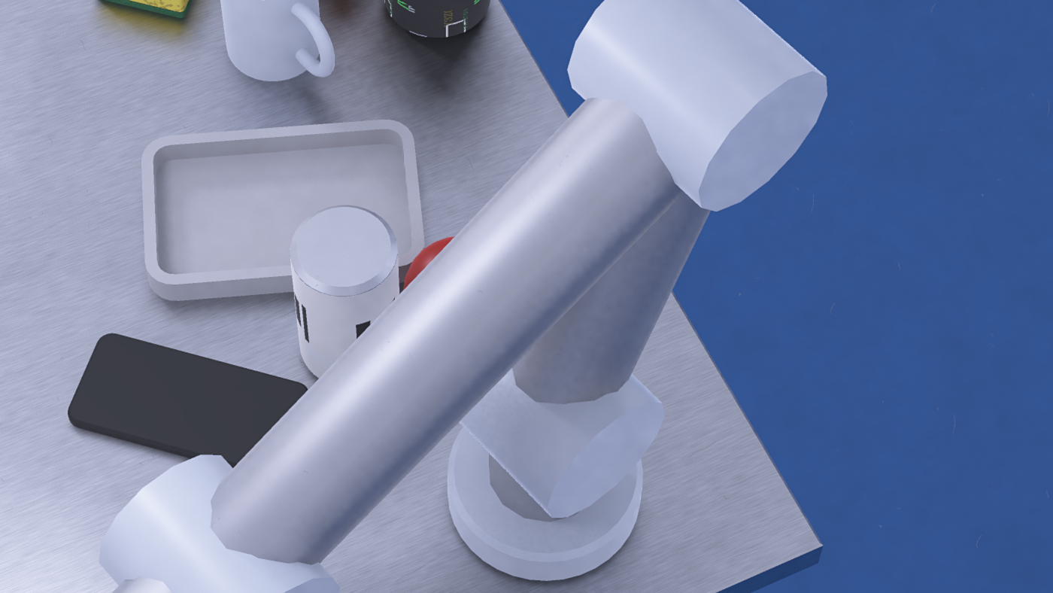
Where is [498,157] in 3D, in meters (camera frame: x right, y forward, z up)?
(-0.019, 1.731, 0.095)

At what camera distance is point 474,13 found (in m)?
1.77

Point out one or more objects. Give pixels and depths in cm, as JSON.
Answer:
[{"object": "can", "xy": [341, 280], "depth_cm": 153.4}, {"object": "phone", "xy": [177, 399], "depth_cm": 161.8}]

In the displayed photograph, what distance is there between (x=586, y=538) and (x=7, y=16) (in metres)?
0.58

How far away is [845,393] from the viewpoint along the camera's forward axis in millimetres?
2709

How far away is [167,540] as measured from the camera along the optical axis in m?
1.38

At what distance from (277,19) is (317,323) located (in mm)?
245

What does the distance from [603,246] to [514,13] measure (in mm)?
1670

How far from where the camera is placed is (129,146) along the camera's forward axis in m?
1.73

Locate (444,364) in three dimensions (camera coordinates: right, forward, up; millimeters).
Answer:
(-44, 1339, -36)

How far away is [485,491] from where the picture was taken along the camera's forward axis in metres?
1.56

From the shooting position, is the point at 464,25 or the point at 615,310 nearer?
the point at 615,310

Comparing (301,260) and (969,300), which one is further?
(969,300)

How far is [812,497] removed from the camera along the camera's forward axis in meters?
2.64

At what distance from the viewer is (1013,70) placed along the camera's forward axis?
9.635 feet

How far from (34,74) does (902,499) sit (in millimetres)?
1210

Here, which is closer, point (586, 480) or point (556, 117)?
point (586, 480)

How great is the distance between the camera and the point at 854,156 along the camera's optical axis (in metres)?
2.87
